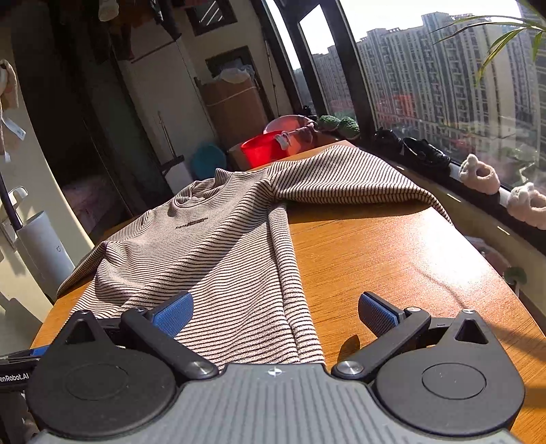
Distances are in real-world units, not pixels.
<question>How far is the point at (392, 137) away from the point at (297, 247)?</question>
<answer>1078 millimetres</answer>
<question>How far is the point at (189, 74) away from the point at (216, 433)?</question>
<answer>2677 millimetres</answer>
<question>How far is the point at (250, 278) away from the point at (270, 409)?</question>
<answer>170 millimetres</answer>
